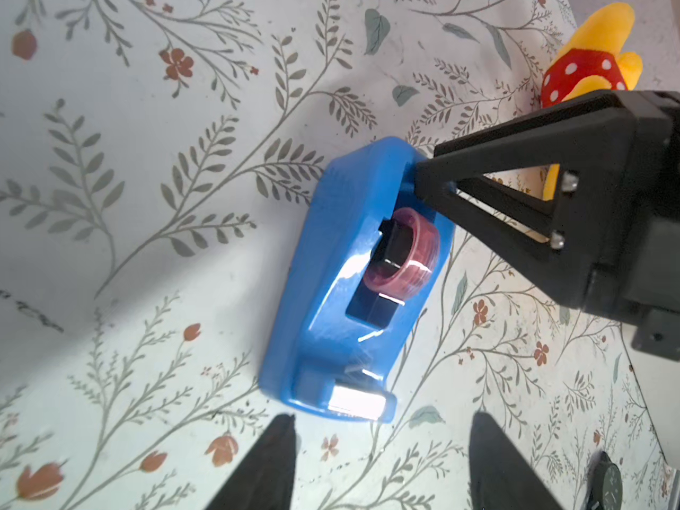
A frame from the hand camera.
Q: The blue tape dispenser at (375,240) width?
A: The true width of the blue tape dispenser at (375,240) is 0.063 meters.
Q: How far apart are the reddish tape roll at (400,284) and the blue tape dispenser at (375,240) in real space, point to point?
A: The estimated distance from the blue tape dispenser at (375,240) to the reddish tape roll at (400,284) is 0.020 meters.
